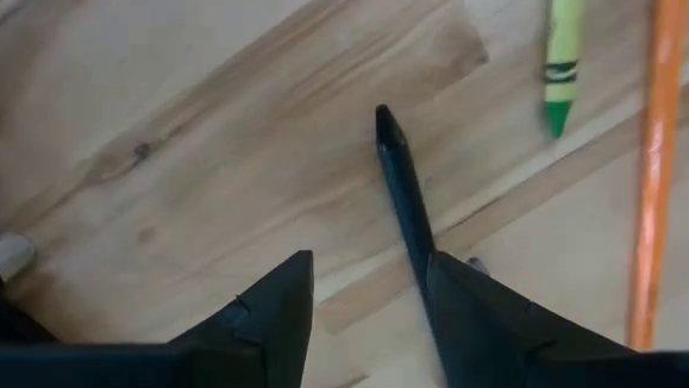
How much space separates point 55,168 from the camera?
0.116m

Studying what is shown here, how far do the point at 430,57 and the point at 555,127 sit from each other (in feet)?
0.159

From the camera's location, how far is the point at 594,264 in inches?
6.02

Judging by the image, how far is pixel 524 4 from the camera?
0.381 ft

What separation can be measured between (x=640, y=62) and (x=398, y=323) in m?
0.123

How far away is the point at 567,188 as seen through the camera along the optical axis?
0.140 metres

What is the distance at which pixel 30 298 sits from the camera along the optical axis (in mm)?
129

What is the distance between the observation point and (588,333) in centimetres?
6.2

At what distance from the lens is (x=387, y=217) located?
135mm

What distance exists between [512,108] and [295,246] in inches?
3.38

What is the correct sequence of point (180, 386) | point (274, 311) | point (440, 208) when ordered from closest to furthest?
1. point (180, 386)
2. point (274, 311)
3. point (440, 208)

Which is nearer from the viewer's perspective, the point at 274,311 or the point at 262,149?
the point at 274,311

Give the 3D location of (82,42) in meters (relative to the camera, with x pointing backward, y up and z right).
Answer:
(-0.105, 0.042, -0.072)

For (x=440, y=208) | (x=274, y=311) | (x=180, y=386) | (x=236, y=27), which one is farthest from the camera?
(x=440, y=208)

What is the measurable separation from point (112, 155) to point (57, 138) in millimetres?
16

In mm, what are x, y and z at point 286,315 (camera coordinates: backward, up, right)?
(-73, -23, -11)

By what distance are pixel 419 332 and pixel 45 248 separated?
137mm

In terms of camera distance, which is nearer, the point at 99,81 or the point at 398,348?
the point at 99,81

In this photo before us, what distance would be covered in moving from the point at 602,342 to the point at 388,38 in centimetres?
9.3

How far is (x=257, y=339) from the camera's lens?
0.060m

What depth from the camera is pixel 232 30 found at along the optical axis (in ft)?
0.358

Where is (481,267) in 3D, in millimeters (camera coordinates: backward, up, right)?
(-146, -28, 52)

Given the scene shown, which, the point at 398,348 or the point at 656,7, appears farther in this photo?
the point at 398,348
